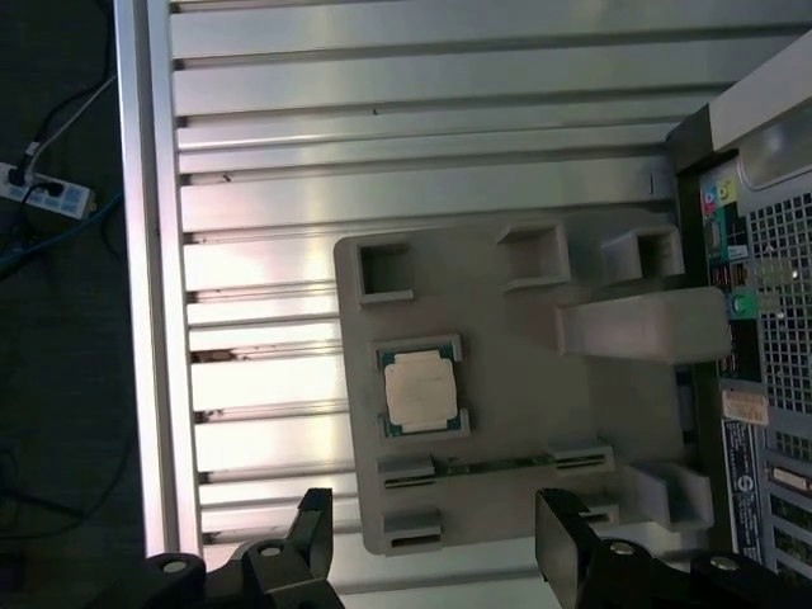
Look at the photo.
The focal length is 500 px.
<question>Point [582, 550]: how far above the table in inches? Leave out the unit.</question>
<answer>8.9</answer>
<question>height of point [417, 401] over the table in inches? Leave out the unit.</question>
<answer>0.9</answer>
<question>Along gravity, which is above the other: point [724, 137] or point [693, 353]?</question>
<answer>point [693, 353]</answer>
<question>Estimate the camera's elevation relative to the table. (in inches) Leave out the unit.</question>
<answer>13.2</answer>
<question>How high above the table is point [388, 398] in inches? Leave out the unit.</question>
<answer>0.9</answer>
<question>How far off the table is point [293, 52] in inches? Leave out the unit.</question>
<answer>0.0</answer>
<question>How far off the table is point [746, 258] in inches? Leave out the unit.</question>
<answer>2.1</answer>
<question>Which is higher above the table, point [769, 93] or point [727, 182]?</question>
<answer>point [769, 93]</answer>
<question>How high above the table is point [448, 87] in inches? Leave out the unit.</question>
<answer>0.0</answer>
